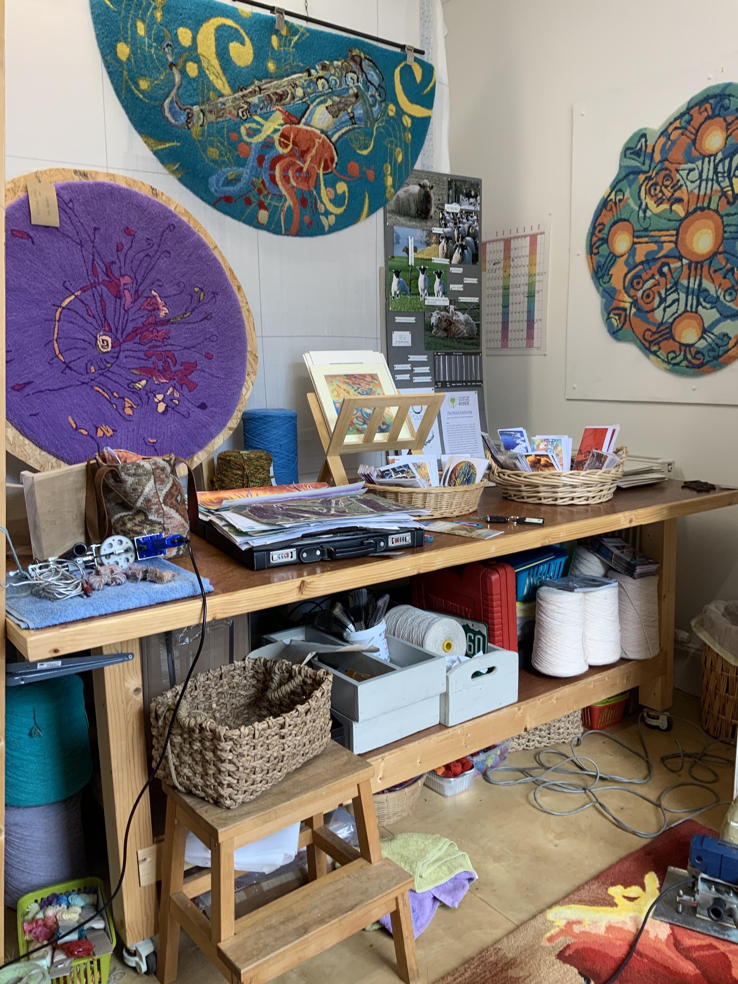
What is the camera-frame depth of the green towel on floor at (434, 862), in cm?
171.6
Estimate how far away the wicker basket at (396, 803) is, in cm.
187.7
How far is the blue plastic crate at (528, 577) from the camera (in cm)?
224.2
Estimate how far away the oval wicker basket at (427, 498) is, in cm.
190.3
